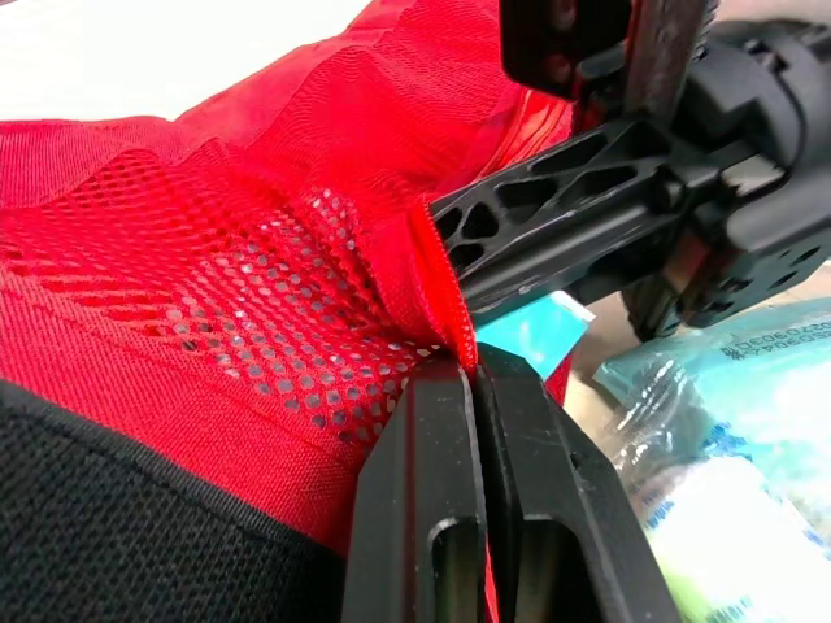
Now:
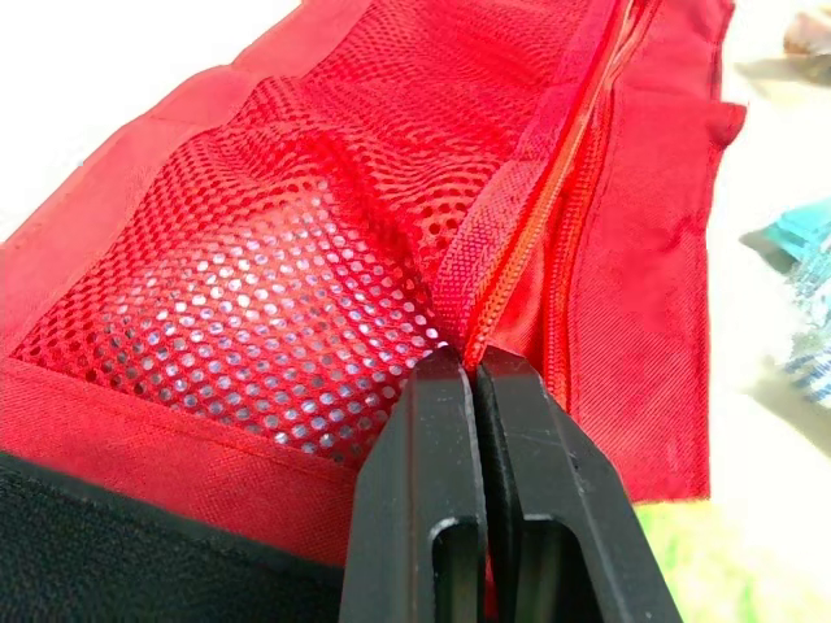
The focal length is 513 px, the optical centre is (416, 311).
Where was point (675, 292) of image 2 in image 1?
hidden
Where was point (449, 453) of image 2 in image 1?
on the gripper
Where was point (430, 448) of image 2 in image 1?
on the gripper
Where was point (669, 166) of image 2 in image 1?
hidden
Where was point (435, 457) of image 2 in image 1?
on the gripper
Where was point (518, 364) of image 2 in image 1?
on the gripper
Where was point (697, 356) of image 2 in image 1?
hidden
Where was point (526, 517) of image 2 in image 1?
on the gripper
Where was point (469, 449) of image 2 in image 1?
on the gripper
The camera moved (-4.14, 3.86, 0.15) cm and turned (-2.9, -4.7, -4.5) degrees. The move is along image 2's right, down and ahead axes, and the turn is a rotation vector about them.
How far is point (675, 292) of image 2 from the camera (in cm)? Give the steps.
In image 1: hidden, so can't triangulate
Depth by eye ≈ 13.2 cm
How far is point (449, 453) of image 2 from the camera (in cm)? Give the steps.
In image 1: it moves with the camera, so can't triangulate
Depth by eye ≈ 6.2 cm
